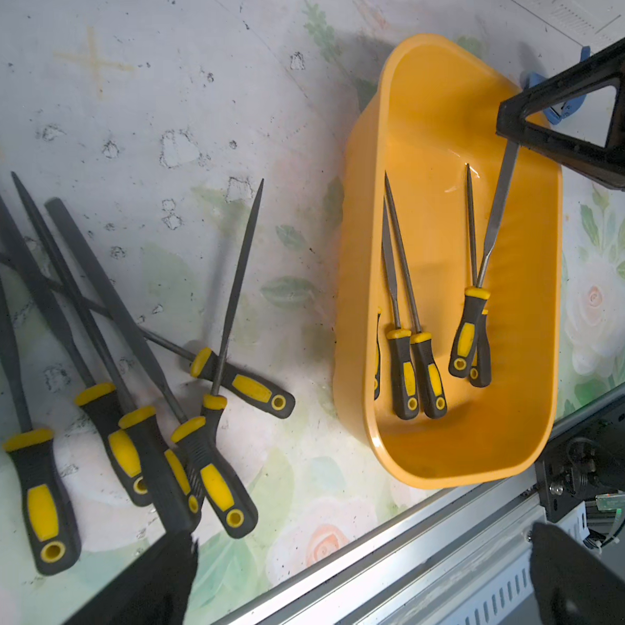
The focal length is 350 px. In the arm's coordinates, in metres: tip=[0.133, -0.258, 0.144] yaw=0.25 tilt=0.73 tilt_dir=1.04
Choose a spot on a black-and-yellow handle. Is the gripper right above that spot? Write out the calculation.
Black-and-yellow handle: pixel (48, 512)
Spot straight below the gripper: (243, 421)
Error right in the picture ≈ -0.086 m
Error up in the picture ≈ -0.025 m
Picture right, in the arm's axes = (cos(yaw), sin(yaw)) = (cos(0.25), sin(0.25)) = (0.969, 0.247)
Picture up, in the arm's axes = (-sin(yaw), cos(yaw)) = (-0.247, 0.969)
Move = error right × picture right + error up × picture up = -0.086 × (0.969, 0.247) + (-0.025) × (-0.247, 0.969) = (-0.077, -0.045) m
Goal = tip + move = (0.133, -0.258) + (-0.077, -0.045) = (0.056, -0.303) m
Distance to move = √((-0.077)² + (-0.045)²) = 0.089 m
Lined up (within 0.02 m)? 0.089 ≥ 0.02, so no
